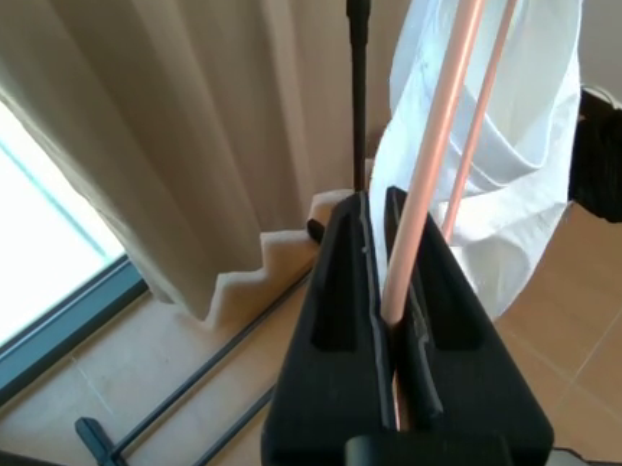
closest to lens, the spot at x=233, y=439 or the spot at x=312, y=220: the spot at x=233, y=439
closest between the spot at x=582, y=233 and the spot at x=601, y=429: the spot at x=601, y=429
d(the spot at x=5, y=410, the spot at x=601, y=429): 141 cm
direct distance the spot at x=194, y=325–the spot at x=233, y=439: 31 cm
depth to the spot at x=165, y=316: 128 cm
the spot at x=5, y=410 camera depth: 119 cm
